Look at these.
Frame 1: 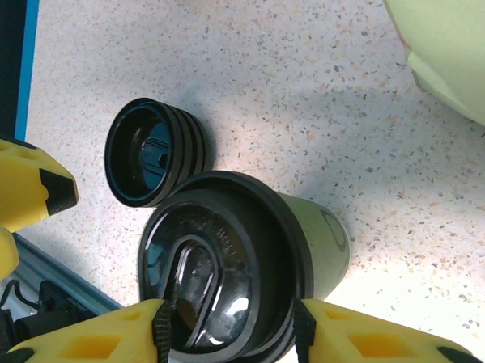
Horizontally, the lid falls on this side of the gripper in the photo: left
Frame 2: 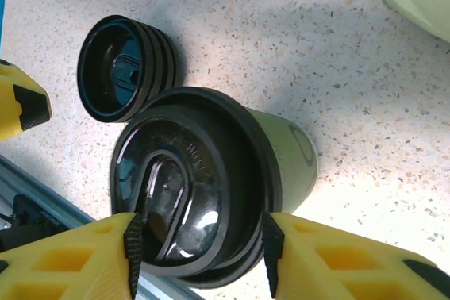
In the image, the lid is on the left.
